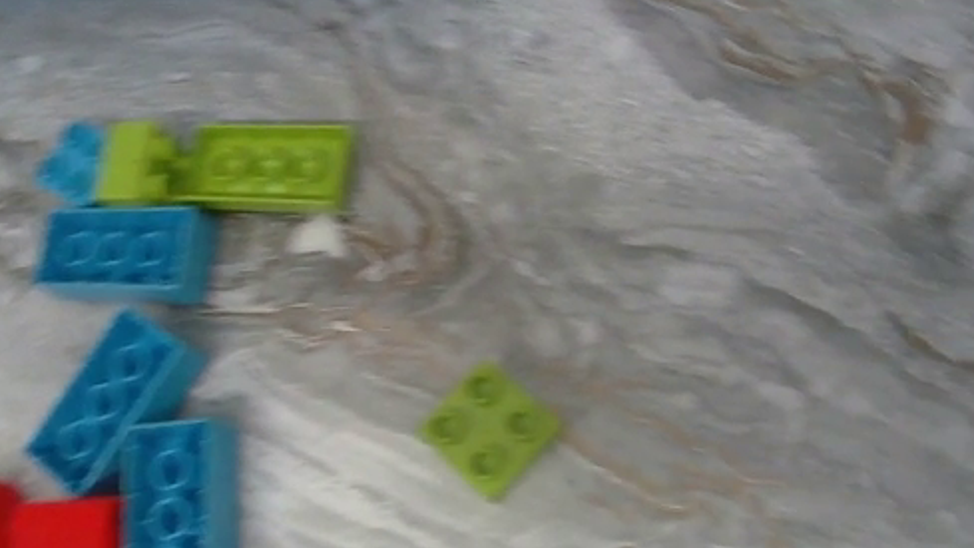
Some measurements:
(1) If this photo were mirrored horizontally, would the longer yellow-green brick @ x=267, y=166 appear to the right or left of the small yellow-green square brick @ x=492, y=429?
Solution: right
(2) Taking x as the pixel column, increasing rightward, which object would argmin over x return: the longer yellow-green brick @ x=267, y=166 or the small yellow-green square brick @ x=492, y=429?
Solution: the longer yellow-green brick
